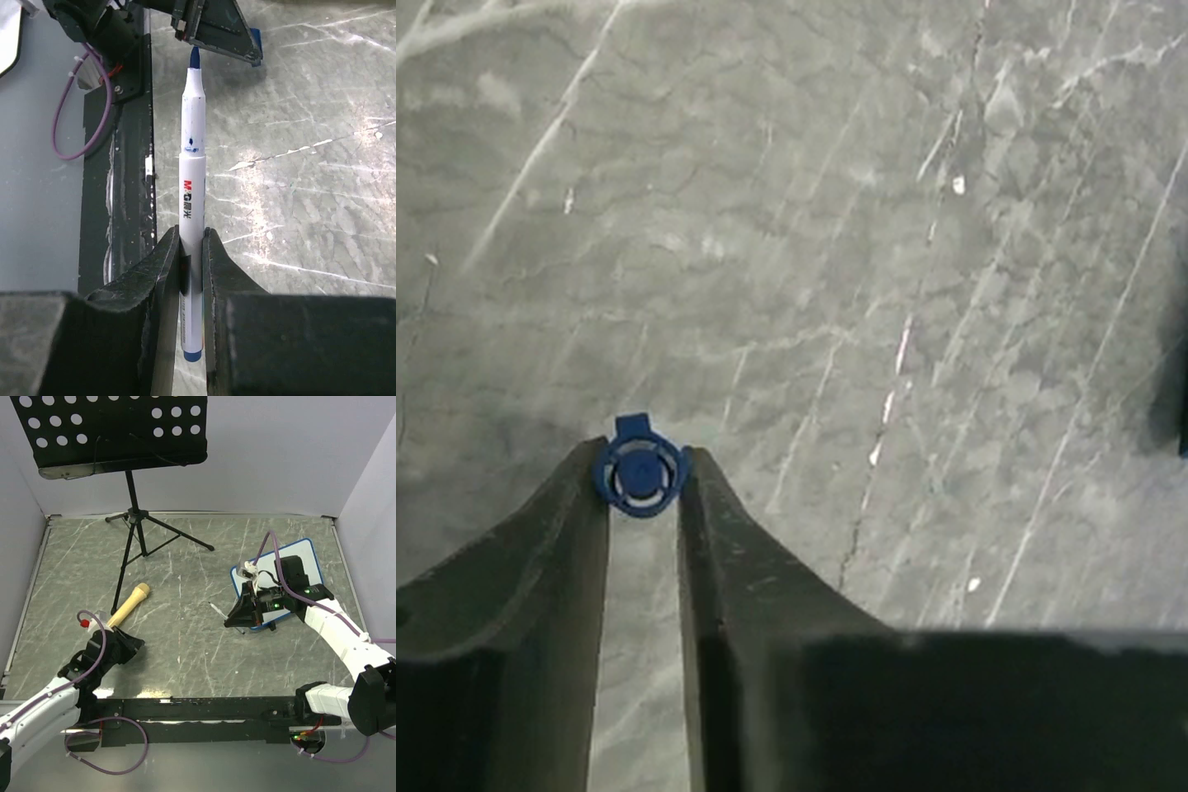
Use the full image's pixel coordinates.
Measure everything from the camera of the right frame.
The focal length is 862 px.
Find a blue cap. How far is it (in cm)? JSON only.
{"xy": [635, 470], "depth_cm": 13.5}
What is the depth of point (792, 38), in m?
0.20
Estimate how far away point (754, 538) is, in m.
0.10
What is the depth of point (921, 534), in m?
0.27
